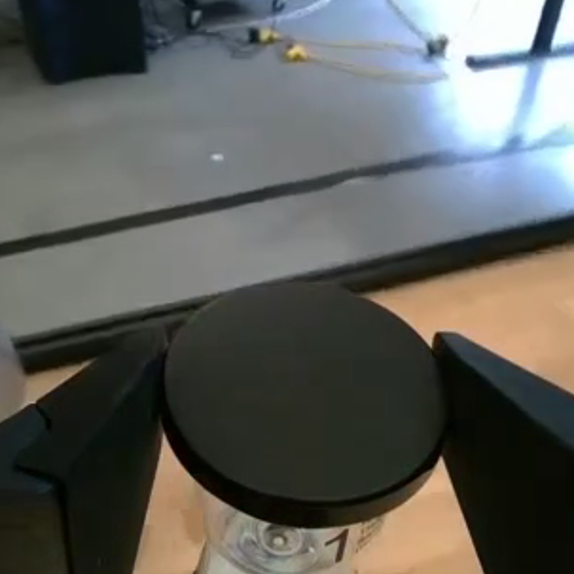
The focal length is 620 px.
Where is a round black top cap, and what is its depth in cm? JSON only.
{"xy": [302, 417], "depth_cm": 9.1}
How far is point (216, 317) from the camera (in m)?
0.107
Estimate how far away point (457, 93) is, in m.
2.614
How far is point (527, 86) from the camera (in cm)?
266.4
